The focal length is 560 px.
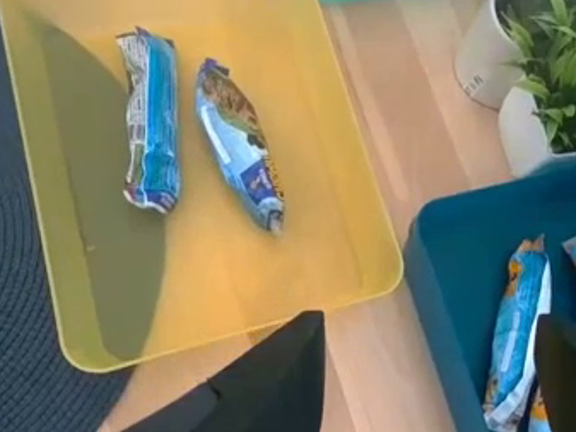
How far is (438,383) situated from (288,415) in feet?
1.035

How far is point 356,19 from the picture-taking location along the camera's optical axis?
17.67 inches

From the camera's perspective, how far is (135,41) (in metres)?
0.398

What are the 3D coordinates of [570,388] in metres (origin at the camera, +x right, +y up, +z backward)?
(0.045, -0.028, -0.080)

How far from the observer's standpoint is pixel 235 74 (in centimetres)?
42.4

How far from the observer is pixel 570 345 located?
0.080m

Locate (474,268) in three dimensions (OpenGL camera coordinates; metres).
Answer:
(0.136, -0.038, -0.384)

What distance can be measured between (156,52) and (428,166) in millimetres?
207

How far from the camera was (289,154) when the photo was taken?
40.7 centimetres

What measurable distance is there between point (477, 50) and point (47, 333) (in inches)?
13.77

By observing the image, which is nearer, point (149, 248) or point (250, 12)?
point (149, 248)

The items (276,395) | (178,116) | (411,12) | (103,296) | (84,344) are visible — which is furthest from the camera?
(411,12)

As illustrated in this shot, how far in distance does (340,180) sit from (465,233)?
0.099 m

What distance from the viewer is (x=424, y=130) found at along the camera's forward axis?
42.2 cm

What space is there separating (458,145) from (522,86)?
0.106 meters

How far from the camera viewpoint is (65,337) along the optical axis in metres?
0.295

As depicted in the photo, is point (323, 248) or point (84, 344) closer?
point (84, 344)

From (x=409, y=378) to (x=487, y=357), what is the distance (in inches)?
2.29

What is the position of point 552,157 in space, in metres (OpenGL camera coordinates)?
(0.177, 0.040, -0.348)

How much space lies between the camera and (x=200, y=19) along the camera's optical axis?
0.433 metres

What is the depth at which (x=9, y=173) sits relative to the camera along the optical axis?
1.269 ft

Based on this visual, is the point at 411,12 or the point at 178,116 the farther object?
the point at 411,12

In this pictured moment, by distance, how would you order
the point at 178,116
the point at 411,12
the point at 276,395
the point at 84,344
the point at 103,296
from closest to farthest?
the point at 276,395, the point at 84,344, the point at 103,296, the point at 178,116, the point at 411,12
